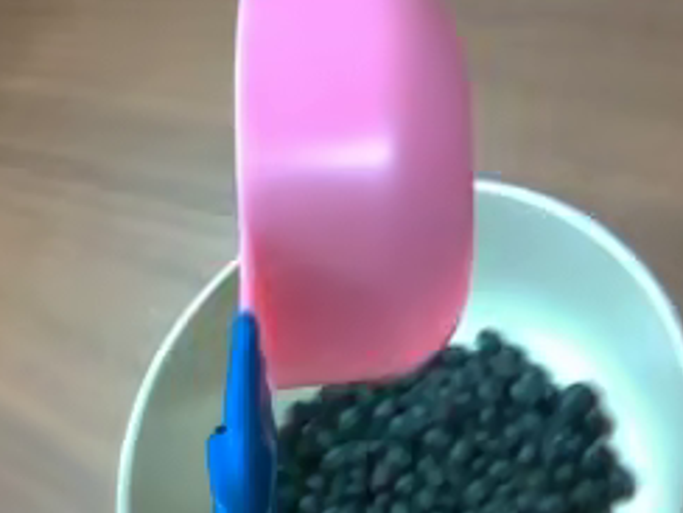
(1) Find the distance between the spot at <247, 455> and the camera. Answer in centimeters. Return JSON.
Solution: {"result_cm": 9}
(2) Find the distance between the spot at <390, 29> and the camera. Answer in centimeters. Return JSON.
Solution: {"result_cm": 13}
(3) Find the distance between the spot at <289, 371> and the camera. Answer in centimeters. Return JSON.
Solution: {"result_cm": 14}
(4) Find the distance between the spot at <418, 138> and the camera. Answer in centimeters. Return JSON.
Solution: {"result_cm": 13}
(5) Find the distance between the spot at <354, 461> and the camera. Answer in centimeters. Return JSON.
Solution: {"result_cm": 30}
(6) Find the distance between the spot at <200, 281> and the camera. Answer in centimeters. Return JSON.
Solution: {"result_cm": 45}
